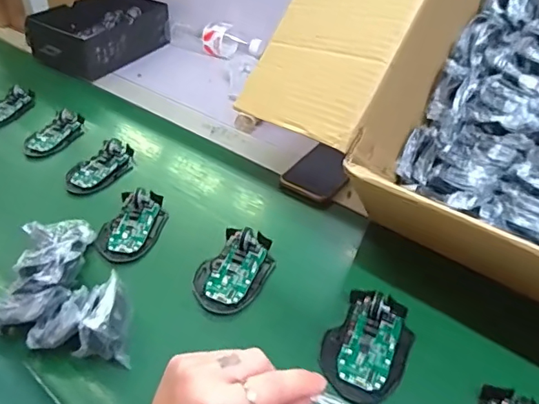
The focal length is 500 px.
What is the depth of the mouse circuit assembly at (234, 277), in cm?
57.3
